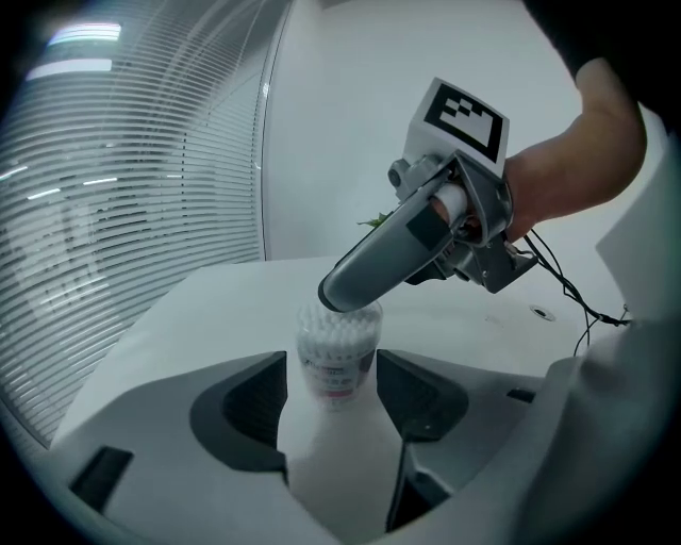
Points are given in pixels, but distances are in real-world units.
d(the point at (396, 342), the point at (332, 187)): 64.9 cm
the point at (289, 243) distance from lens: 75.3 cm
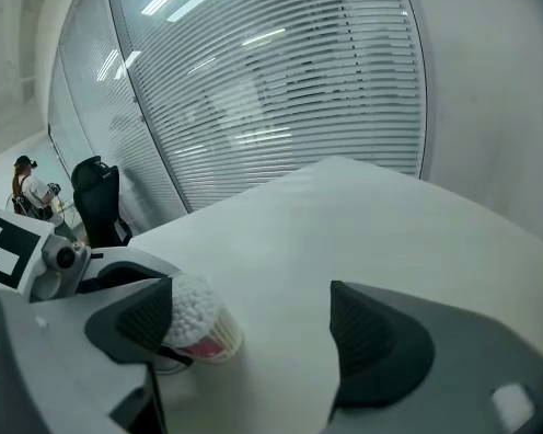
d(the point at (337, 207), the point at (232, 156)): 50.4 cm
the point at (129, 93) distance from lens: 52.3 cm
